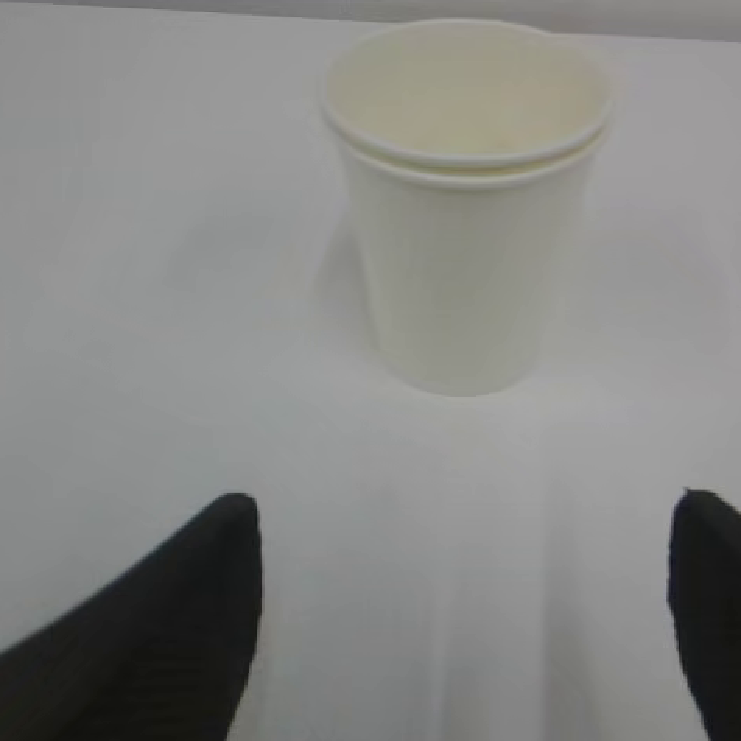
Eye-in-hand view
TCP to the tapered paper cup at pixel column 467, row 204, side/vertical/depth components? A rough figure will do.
right: 1 mm; up: 41 mm; forward: 72 mm

